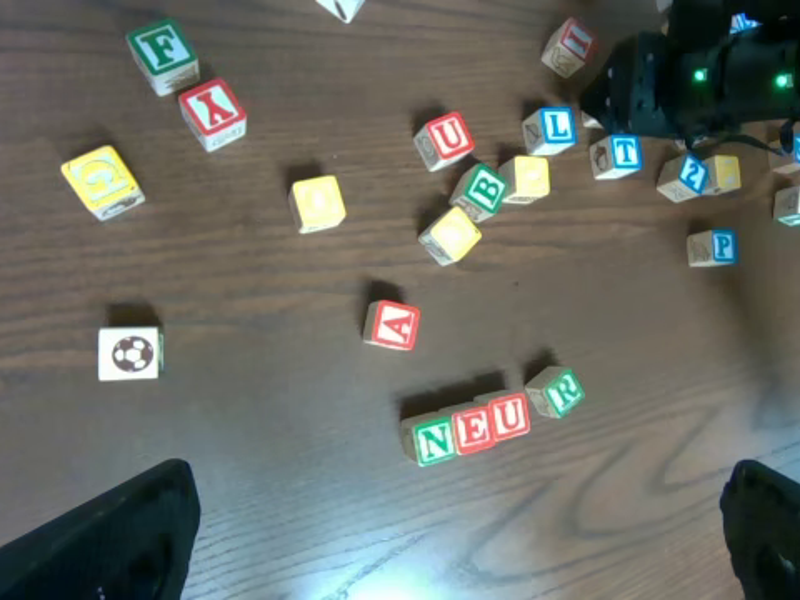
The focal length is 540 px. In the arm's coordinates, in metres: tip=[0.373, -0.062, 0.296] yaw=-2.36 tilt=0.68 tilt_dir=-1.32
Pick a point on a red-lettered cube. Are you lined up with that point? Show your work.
Red-lettered cube: pixel (390, 330)
Going straight down, the gripper lands at: (284, 396)
Gap right in the image ≈ 0.065 m
Gap up in the image ≈ 0.046 m
Image right, in the arm's axes = (cos(yaw), sin(yaw)) = (cos(-2.36), sin(-2.36)) = (-0.710, -0.704)
Image up, in the arm's axes = (-sin(yaw), cos(yaw)) = (0.704, -0.710)
Move = gap right × image right + gap up × image up = 0.065 × (-0.710, -0.704) + 0.046 × (0.704, -0.710) = (-0.014, -0.078) m
New position = tip + move = (0.373, -0.062) + (-0.014, -0.078) = (0.359, -0.140) m
Length of the move = √((-0.014)² + (-0.078)²) = 0.079 m
Lined up (within 0.02 m)? 0.079 ≥ 0.02, so no
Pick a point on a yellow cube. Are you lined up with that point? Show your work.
Yellow cube: pixel (315, 202)
Going straight down, the gripper lands at: (284, 396)
Gap right in the image ≈ 0.011 m
Gap up in the image ≈ 0.129 m
Image right, in the arm's axes = (cos(yaw), sin(yaw)) = (cos(-2.36), sin(-2.36)) = (-0.710, -0.704)
Image up, in the arm's axes = (-sin(yaw), cos(yaw)) = (0.704, -0.710)
Move = gap right × image right + gap up × image up = 0.011 × (-0.710, -0.704) + 0.129 × (0.704, -0.710) = (0.083, -0.099) m
New position = tip + move = (0.373, -0.062) + (0.083, -0.099) = (0.456, -0.161) m
Length of the move = √(0.083² + (-0.099)²) = 0.129 m
Lined up (within 0.02 m)? 0.129 ≥ 0.02, so no
